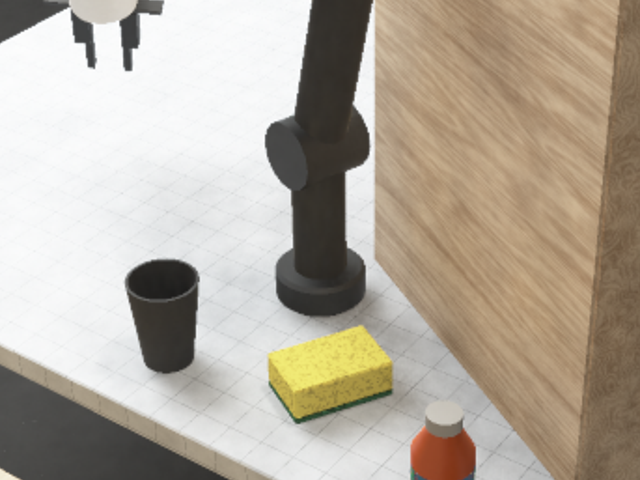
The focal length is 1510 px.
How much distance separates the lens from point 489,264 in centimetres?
134.4

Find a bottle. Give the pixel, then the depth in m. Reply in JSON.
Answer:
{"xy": [443, 479], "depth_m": 1.214}

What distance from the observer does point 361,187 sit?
1731mm

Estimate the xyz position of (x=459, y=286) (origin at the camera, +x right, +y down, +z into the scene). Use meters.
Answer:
(0.130, 0.043, 1.417)

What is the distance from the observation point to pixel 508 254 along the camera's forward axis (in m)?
1.30

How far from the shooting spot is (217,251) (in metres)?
1.63

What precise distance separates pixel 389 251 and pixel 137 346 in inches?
10.97

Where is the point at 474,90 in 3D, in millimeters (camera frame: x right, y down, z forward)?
(131, -127, 1289)

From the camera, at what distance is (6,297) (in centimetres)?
156.3

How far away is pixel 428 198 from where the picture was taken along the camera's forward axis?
143.8 cm

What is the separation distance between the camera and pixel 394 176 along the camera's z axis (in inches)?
59.16

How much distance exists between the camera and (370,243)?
1.64 m

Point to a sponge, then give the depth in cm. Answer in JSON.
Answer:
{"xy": [329, 374], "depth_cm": 138.9}

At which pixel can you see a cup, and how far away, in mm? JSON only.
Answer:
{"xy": [166, 318], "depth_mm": 1410}
